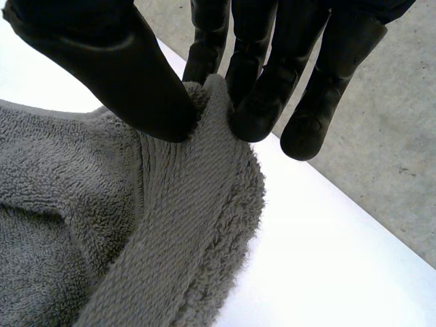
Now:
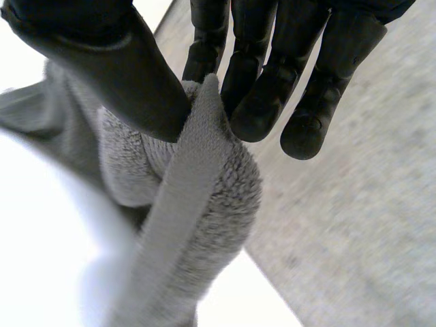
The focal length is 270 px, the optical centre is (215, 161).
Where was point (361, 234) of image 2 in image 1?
[375, 73]
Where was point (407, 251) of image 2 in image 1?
[422, 78]
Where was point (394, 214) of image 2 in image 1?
[410, 44]
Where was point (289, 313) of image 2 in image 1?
[308, 165]
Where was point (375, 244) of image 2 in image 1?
[389, 80]
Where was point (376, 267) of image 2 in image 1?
[390, 102]
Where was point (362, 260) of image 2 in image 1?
[377, 99]
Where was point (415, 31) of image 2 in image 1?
out of view
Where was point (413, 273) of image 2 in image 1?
[427, 97]
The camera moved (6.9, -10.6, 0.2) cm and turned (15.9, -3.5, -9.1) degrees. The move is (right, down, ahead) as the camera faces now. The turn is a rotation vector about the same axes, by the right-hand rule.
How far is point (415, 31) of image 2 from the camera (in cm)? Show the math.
Match in image 1: out of view, so can't triangulate
Depth ≈ 46.7 cm
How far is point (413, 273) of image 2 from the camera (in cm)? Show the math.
Match in image 1: (427, 97)
Lens distortion: small
With the camera's turn undone = (427, 97) rotated by (-15.9, 3.5, 9.1) degrees = (455, 208)
Disparity in y = 208 - 273 = -65 px
Pixels from centre = 208 - 161 = 47 px
Depth = (focal length · move down - pixels from centre · move ahead) / disparity = (270 · (-10.6) - 47 · 0.2) / (-65) = (-2862 - 9.4) / (-65) = -2871.4 / (-65) = 44.2 cm
